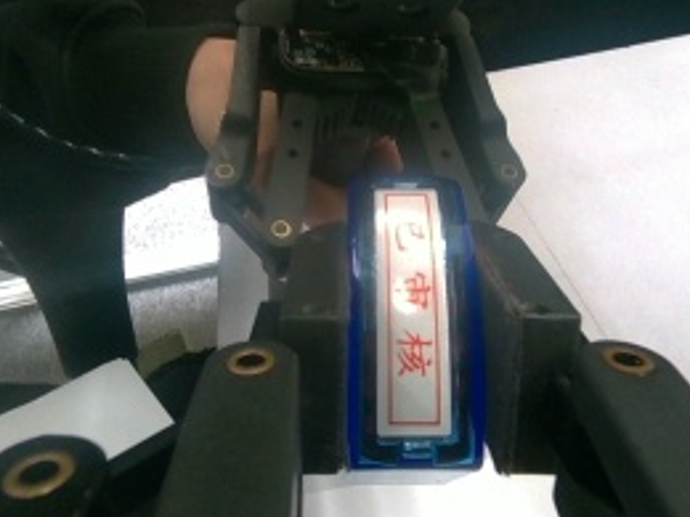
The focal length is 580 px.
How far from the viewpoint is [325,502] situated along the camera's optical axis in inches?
9.86

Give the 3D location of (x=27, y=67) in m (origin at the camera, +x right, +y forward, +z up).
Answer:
(-0.142, 0.256, 0.086)

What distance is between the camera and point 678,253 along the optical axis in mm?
325

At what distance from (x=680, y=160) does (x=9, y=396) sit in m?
0.454

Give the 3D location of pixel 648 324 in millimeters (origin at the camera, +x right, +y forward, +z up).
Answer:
(155, 293, -34)

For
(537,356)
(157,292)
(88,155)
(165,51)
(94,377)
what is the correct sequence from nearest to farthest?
(537,356) → (165,51) → (88,155) → (94,377) → (157,292)

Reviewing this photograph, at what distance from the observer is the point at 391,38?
0.562 ft

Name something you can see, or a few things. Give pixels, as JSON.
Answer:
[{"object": "translucent blue plastic stamp block", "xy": [410, 330]}]

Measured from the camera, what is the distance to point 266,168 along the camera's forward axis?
0.159 metres

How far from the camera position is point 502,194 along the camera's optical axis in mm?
161

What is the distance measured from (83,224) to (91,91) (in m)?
0.184

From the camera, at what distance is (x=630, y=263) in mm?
324

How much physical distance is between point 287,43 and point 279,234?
0.200ft

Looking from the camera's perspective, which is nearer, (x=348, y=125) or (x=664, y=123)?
(x=348, y=125)

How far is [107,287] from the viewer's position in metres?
0.458

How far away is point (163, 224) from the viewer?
152.5 centimetres

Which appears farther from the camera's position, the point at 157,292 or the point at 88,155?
the point at 157,292

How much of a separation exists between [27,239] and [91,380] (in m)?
0.130
